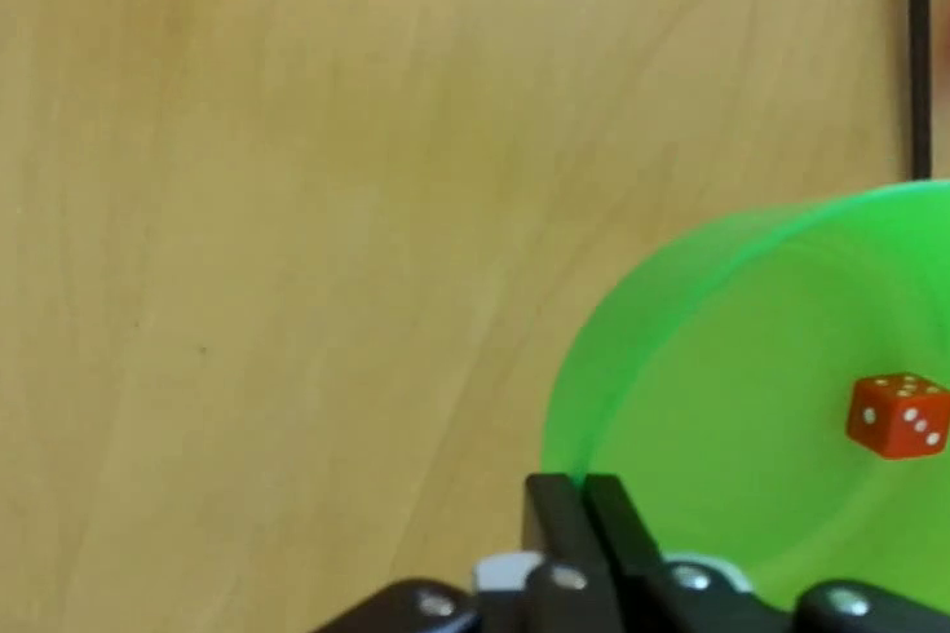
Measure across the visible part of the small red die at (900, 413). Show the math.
Physical span ≈ 1.9 cm
Endpoints: (894, 458), (906, 374)
Span in pixels = √((906 − 894)² + (458 − 374)²) = 85 px
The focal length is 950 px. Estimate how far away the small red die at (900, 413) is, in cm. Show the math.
Distance from the camera = focal length × physical span / span in pixels = 950 × 1.9 / 85 = 21.2 cm
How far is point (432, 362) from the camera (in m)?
0.35
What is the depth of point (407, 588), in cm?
12.2
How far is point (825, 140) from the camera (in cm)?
33.7
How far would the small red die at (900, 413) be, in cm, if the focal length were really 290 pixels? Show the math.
Distance from the camera = focal length × physical span / span in pixels = 290 × 1.9 / 85 = 6.5 cm
